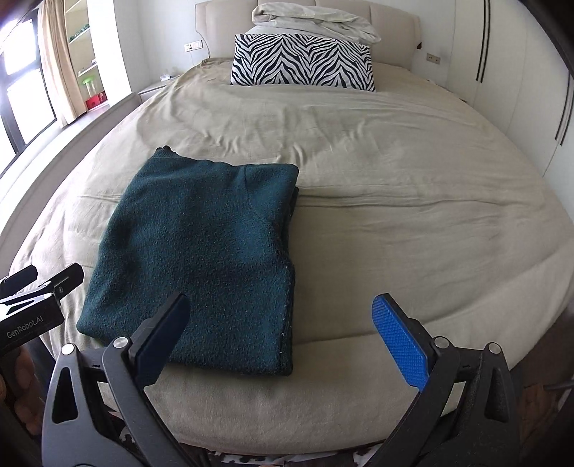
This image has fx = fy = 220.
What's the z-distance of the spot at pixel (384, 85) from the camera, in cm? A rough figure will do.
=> 77
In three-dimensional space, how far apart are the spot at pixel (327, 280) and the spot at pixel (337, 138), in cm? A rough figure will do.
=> 31
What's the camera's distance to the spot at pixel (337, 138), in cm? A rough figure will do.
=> 40
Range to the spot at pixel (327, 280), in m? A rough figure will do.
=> 0.21
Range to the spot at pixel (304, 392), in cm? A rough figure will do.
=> 14
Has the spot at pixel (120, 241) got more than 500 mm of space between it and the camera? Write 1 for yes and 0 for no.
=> 0
